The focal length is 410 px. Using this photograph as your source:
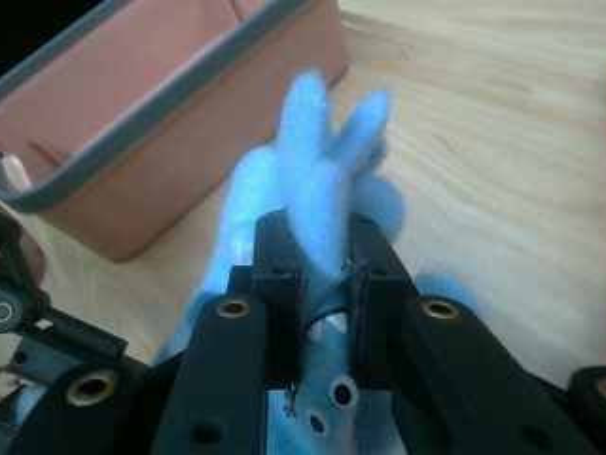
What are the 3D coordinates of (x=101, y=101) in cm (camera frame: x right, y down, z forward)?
(-19.2, -12.0, 37.7)

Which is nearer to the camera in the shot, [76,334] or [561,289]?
[76,334]

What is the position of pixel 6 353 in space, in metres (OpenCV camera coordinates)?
(-0.205, 0.087, 0.268)

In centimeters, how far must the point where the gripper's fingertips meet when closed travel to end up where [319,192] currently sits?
3.3

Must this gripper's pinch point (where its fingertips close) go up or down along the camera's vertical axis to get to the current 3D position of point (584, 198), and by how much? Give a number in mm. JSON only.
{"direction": "up", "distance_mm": 21}

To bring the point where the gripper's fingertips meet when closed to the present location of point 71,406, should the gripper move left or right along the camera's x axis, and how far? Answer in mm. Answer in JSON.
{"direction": "left", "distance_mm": 30}

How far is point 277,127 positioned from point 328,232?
0.236m

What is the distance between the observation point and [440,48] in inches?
12.23

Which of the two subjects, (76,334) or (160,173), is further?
(160,173)

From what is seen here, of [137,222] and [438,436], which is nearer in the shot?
[438,436]

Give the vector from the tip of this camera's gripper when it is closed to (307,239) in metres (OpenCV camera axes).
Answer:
(0.001, -0.004, -0.029)

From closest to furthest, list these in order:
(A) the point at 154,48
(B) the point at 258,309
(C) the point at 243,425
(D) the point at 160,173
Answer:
(C) the point at 243,425, (B) the point at 258,309, (D) the point at 160,173, (A) the point at 154,48

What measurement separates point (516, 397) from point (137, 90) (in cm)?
42.0

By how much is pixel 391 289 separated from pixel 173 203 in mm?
231

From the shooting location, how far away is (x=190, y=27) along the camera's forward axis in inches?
15.77

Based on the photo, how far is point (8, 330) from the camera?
93mm

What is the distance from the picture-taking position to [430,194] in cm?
24.2

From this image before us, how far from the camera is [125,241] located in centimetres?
26.8

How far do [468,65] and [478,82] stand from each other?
0.064 feet

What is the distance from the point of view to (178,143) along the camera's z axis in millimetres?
253

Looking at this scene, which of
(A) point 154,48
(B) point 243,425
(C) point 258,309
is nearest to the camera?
(B) point 243,425

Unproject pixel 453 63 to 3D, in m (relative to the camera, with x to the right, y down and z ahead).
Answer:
(0.106, -0.116, 0.298)

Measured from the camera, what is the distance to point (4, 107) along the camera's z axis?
329 mm

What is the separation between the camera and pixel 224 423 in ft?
0.153

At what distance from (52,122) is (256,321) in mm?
381

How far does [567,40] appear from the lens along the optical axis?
0.277 metres

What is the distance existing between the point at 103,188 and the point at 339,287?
19.7 centimetres
